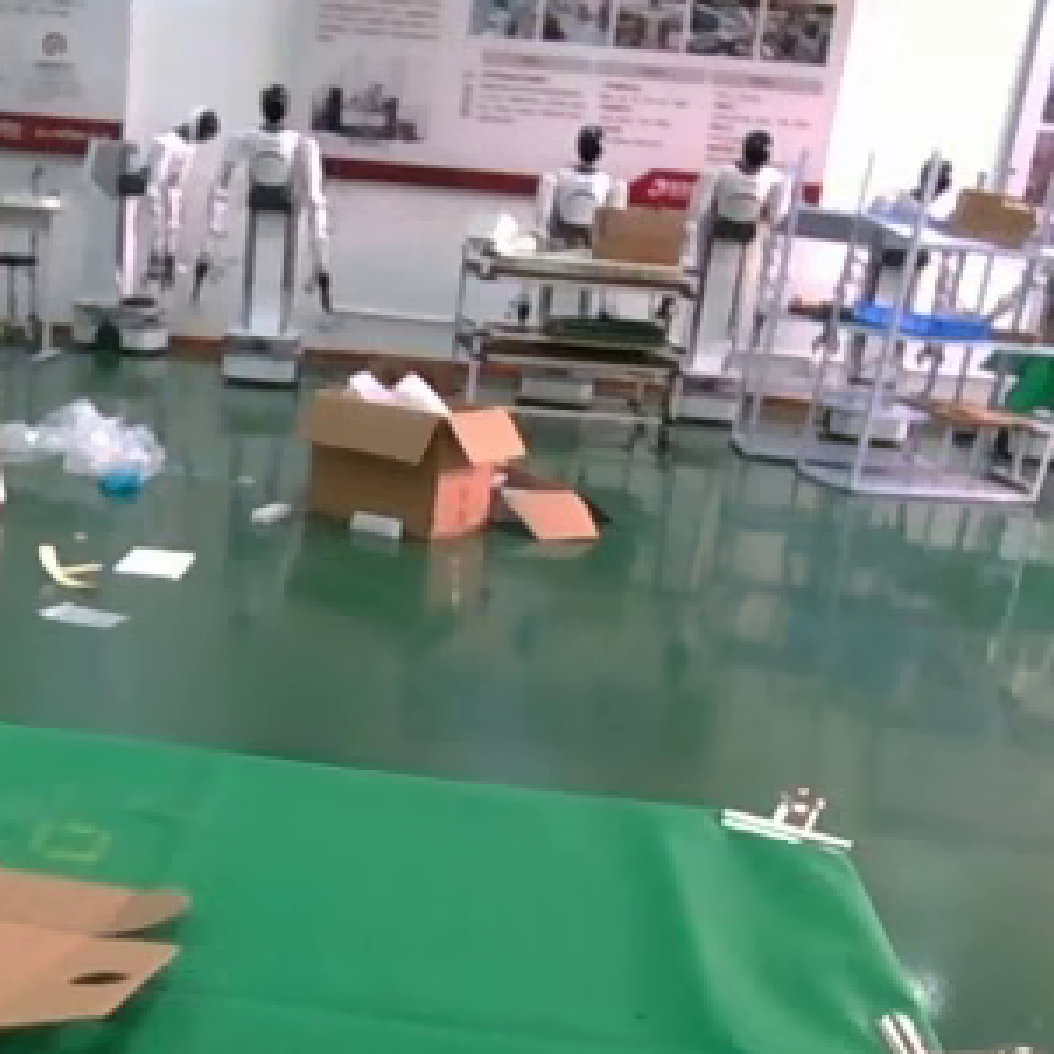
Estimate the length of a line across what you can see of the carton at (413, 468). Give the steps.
True span ≈ 61.4 cm
Edges: (313, 455), (490, 478)
Span in the image = sqrt((490 - 313)^2 + (478 - 455)^2) = 178 px
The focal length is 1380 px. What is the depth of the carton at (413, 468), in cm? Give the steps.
Distance = focal length * true span / span in the image = 1380 * 61.4 / 178 = 476.0 cm
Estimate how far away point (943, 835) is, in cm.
288.4
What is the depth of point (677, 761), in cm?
310.2
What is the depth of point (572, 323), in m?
6.601
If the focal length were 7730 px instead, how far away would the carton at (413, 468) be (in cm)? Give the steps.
Distance = focal length * true span / span in the image = 7730 * 61.4 / 178 = 2666.4 cm
